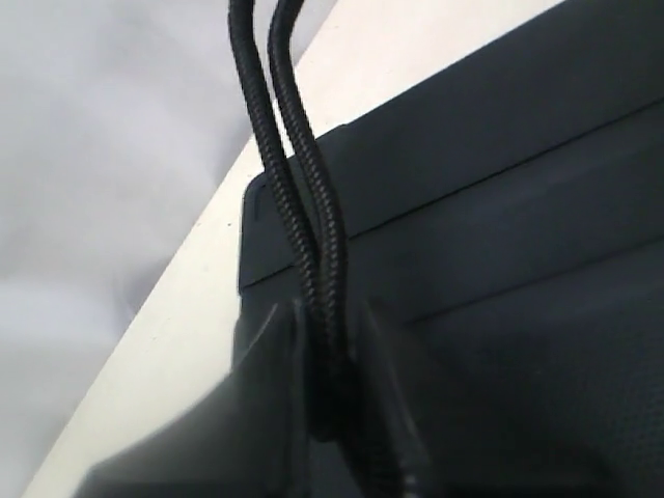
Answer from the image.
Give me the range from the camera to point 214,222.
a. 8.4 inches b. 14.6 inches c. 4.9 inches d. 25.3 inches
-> b. 14.6 inches
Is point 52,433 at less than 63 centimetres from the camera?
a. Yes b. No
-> a. Yes
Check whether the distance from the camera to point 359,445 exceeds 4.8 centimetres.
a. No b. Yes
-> b. Yes
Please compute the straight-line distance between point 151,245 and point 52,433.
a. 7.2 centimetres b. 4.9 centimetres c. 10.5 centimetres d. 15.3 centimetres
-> d. 15.3 centimetres
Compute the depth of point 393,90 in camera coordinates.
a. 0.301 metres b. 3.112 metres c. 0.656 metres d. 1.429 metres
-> a. 0.301 metres
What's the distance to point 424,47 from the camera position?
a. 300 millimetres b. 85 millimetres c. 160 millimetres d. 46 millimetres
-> a. 300 millimetres
